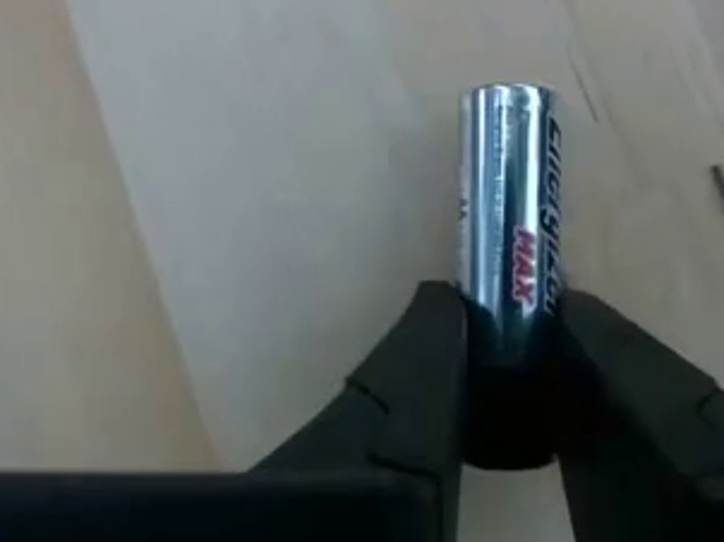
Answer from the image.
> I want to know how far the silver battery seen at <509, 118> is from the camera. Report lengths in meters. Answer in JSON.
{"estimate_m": 0.092}
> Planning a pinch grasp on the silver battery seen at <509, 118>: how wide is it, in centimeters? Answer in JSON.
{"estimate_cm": 1.2}
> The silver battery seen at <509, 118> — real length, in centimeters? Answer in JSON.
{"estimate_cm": 3.3}
